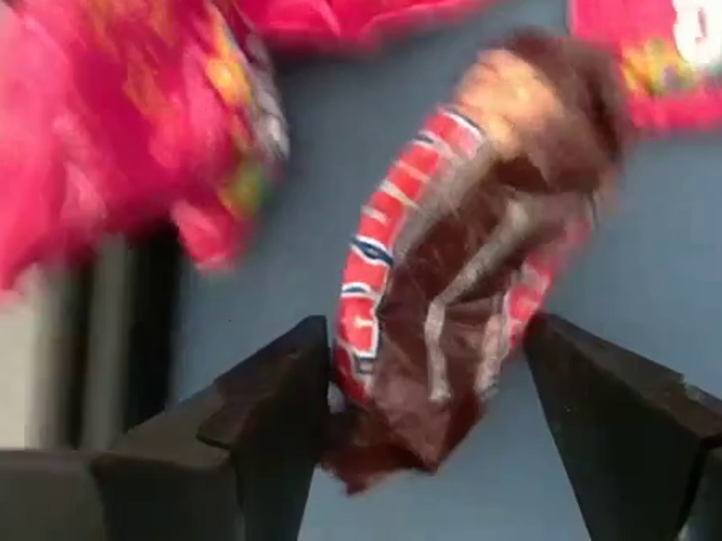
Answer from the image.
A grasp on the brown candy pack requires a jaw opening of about 36 mm.
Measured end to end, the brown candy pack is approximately 86 mm.
